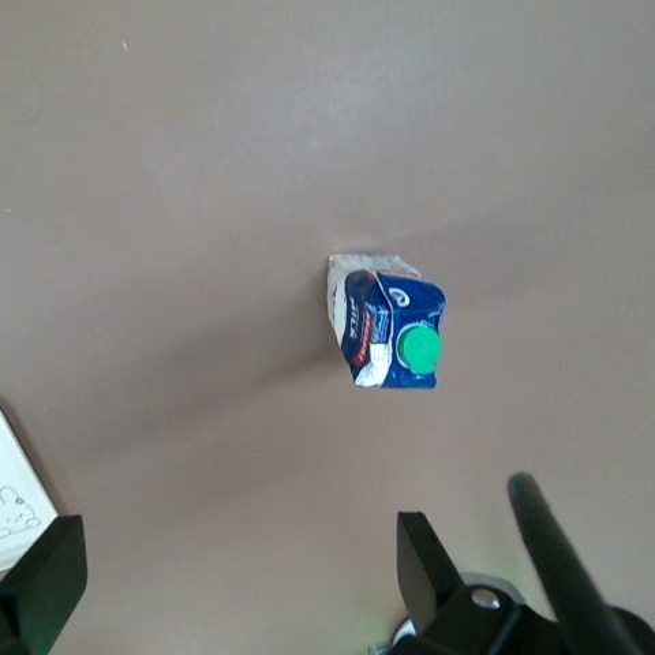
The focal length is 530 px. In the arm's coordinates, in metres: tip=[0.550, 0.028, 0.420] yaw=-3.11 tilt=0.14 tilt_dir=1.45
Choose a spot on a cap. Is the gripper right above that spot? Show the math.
Cap: at (420, 350)
Where the gripper would land: (270, 284)
Offset right in the image ≈ 0.114 m
Offset up in the image ≈ -0.014 m
Image right, in the arm's axes = (cos(yaw), sin(yaw)) = (cos(-3.11), sin(-3.11)) = (-1.000, -0.032)
Image up, in the arm's axes = (-sin(yaw), cos(yaw)) = (0.032, -1.000)
Move = offset right × image right + offset up × image up = 0.114 × (-1.000, -0.032) + (-0.014) × (0.032, -1.000) = (-0.114, 0.010) m
Goal = tip + move = (0.550, 0.028) + (-0.114, 0.010) = (0.436, 0.038) m
Distance to move = √((-0.114)² + 0.010²) = 0.114 m
Lined up (within 0.02 m)? 0.114 ≥ 0.02, so no
